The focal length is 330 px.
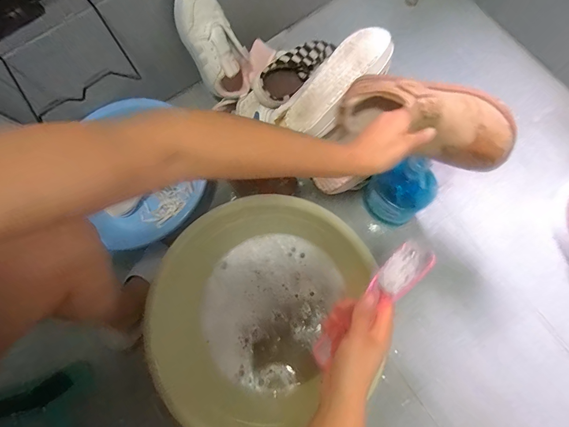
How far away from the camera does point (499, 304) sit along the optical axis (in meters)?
0.66

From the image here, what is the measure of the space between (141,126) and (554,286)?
2.607 ft

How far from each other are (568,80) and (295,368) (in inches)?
36.16

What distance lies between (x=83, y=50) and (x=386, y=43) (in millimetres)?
562

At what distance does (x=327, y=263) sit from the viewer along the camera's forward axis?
692mm

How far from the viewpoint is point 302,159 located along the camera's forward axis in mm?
372

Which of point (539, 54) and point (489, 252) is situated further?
point (539, 54)

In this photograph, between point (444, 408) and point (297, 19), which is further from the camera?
point (297, 19)

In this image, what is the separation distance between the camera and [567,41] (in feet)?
2.37

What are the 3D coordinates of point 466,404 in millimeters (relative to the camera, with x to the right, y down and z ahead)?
(346, 361, 624)

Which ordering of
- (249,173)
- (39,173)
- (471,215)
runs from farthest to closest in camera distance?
1. (471,215)
2. (249,173)
3. (39,173)

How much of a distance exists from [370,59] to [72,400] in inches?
33.98

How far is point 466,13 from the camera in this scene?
797 millimetres

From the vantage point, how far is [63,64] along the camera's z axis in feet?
2.06

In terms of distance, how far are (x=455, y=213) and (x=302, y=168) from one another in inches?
19.33

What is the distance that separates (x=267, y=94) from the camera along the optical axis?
69.1cm

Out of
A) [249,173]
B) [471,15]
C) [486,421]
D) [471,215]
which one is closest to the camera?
[249,173]

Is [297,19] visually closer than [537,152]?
No

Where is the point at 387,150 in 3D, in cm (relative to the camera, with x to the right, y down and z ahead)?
(12.7, -7.7, 39.1)

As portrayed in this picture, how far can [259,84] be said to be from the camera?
690 mm

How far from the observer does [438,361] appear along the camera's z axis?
0.65 metres

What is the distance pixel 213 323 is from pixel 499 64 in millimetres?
904

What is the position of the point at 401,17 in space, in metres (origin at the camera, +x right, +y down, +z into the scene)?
(0.308, -0.517, 0.824)
